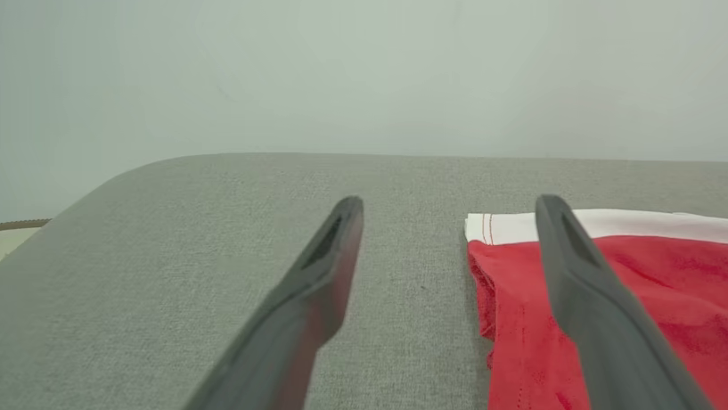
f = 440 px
Tell me if the surface at [597, 126] is farther away than the surface at [192, 133]. (yes/no)
No
Tell me if the surface at [72, 262] is farther away than the surface at [445, 28]. (yes/no)
No
Tell me if the surface at [268, 176] is farther away than the surface at [497, 29]. (yes/no)
No
Where along the depth axis is the surface at [31, 53], counting from the camera, in centimeters? A rough figure will do. Say it as you would aloud.
Fifty-eight centimetres
In three-dimensional space, how far apart are the surface at [597, 126] and the surface at [31, 53], in centimeters? A rough figure will do. Say it as you would aloud.
Seventy-three centimetres
dist the surface at [445, 28] to the surface at [497, 29], in centimeters? A rough figure will do. Say it as you would aloud.
Six centimetres
